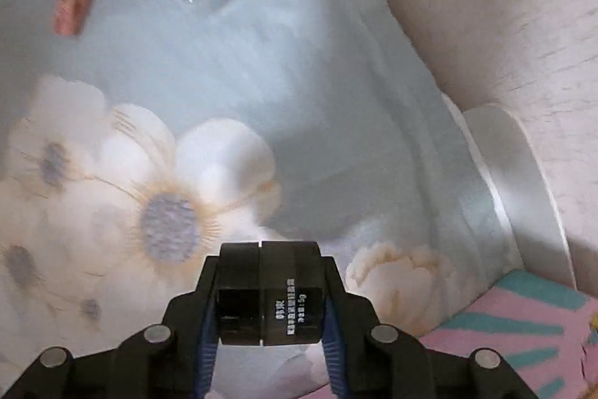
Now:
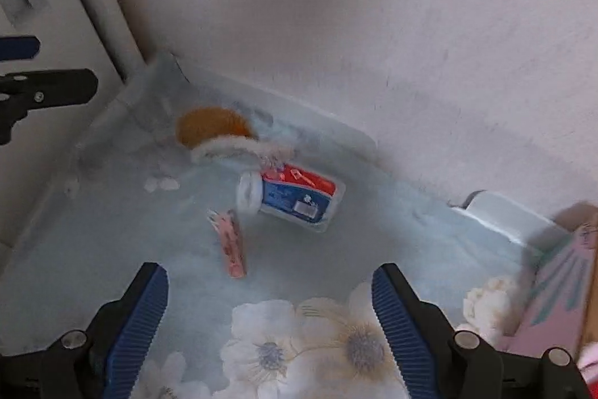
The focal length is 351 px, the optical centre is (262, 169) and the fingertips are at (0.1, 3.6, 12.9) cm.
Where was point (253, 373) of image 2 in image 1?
[28, 176]
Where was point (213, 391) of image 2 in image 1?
out of view
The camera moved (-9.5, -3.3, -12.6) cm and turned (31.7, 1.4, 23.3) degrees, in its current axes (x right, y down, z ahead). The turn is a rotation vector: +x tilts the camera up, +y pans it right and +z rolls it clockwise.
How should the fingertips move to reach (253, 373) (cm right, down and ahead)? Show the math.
Same point in image 1: (28, 176)
Lens distortion: too large to triangulate
Depth ≈ 25.9 cm
Right of the camera ≈ -0.8 cm
Down from the camera ≈ 17.1 cm
From the fingertips = (right, down, depth) - fingertips = (-0.8, 17.1, 25.9) - (0.1, 3.6, 12.9) = (-0.9, 13.5, 13.0) cm
Would closing now pinch that exact spot? no
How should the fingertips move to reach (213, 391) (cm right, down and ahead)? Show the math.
Same point in image 1: out of view, so can't triangulate
Depth ≈ 25.0 cm
Right of the camera ≈ -4.1 cm
Down from the camera ≈ 18.6 cm
From the fingertips = (right, down, depth) - fingertips = (-4.1, 18.6, 25.0) - (0.1, 3.6, 12.9) = (-4.2, 15.0, 12.1) cm
Would closing now pinch that exact spot? no
